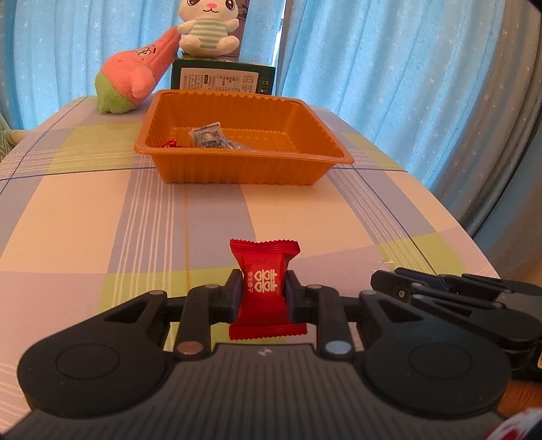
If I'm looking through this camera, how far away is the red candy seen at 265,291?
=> 13.5 centimetres
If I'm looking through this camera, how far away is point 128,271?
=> 20.0 centimetres
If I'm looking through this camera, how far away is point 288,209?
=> 31.3 centimetres
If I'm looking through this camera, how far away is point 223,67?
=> 42.1 centimetres
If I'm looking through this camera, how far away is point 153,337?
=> 6.8 centimetres
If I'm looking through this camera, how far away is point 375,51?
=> 67.3 centimetres
